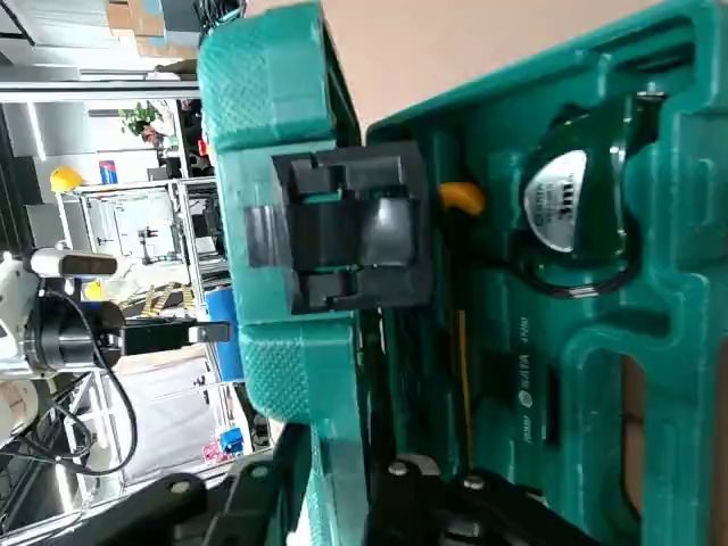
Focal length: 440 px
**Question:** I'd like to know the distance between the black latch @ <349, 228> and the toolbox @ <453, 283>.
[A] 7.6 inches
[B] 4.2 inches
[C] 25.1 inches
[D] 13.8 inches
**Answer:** A

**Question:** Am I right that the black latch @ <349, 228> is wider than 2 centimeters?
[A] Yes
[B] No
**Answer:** A

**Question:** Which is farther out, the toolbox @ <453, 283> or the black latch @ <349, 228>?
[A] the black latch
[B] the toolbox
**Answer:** B

